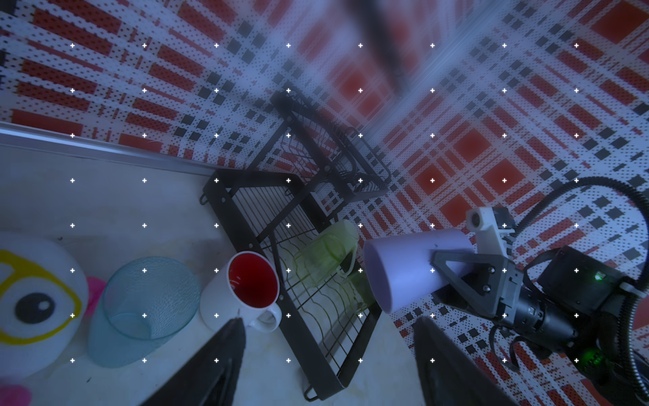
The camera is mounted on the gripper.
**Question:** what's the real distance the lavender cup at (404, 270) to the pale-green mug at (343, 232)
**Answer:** around 10.8 inches

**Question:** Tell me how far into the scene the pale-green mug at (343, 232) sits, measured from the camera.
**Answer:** around 21.1 inches

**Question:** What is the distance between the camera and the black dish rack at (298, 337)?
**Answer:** around 13.9 inches

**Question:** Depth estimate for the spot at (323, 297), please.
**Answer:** around 20.8 inches

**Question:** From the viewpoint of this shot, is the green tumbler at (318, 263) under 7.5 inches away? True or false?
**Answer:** false

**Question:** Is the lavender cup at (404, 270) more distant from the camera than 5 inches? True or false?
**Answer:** true

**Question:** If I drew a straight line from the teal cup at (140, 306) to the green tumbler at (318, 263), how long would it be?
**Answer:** around 11.0 inches

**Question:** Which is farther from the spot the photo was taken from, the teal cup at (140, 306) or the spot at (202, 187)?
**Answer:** the spot at (202, 187)

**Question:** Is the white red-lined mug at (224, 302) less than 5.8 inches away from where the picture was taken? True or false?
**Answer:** false

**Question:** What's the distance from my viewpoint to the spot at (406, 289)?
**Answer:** around 10.4 inches

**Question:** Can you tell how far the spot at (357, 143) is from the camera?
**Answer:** around 32.6 inches

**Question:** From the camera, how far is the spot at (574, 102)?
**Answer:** around 21.8 inches

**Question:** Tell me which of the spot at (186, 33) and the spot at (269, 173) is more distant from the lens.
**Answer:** the spot at (269, 173)

